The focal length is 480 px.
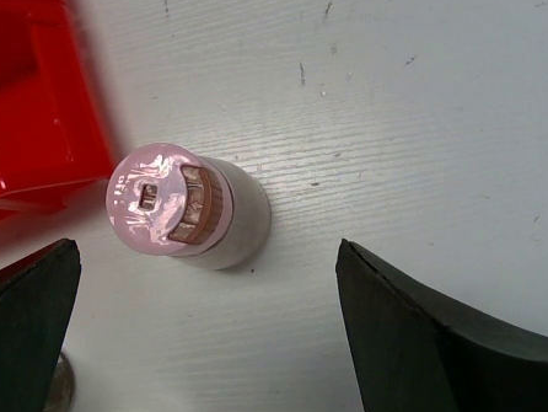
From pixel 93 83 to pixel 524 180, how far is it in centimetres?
27.2

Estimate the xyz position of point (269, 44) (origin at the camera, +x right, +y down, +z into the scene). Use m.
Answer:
(-0.003, -0.102, 0.303)

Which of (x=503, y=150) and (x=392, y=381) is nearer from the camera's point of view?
(x=392, y=381)

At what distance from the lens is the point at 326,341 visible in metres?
0.282

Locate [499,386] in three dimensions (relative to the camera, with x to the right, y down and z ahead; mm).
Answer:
(28, 23, 63)

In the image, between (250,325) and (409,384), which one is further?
(250,325)

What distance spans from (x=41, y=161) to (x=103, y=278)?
92mm

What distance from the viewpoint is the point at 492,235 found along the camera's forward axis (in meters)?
0.276

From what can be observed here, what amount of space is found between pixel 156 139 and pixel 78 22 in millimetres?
106

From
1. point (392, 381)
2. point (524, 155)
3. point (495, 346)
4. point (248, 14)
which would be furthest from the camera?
point (248, 14)

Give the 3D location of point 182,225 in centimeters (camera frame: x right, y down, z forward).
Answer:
(-3.7, 0.8, 18.9)

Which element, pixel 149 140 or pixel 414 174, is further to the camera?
pixel 149 140

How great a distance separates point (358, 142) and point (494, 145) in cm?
7.4

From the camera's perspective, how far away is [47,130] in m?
0.316

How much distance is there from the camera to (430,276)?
278 millimetres

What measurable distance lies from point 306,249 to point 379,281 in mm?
177

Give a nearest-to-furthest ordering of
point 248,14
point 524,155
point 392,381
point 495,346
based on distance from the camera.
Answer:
point 495,346, point 392,381, point 524,155, point 248,14

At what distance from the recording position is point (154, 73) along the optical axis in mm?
312

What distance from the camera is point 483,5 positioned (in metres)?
0.288

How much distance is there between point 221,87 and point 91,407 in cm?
22.0

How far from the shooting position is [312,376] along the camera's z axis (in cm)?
28.1

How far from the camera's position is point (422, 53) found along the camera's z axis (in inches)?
11.42

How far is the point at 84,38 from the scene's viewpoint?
321 millimetres
